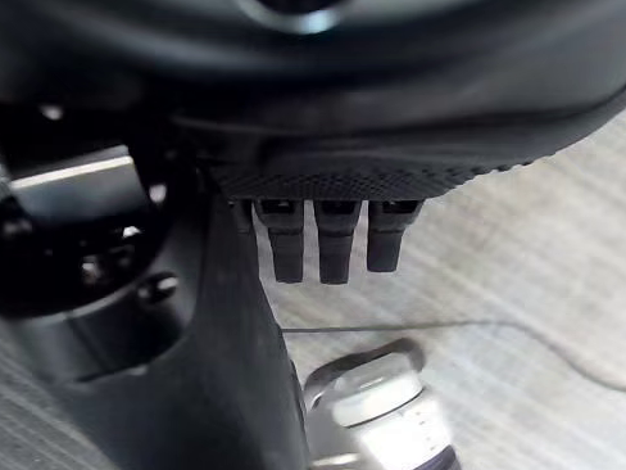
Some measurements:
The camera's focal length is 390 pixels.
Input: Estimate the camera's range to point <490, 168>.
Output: 7.7 cm
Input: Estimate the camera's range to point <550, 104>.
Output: 6.1 cm
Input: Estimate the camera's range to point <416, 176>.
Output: 8.1 cm
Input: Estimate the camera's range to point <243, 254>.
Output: 6.9 cm
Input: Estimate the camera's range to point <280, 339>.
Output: 9.2 cm
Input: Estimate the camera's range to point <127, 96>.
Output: 5.1 cm
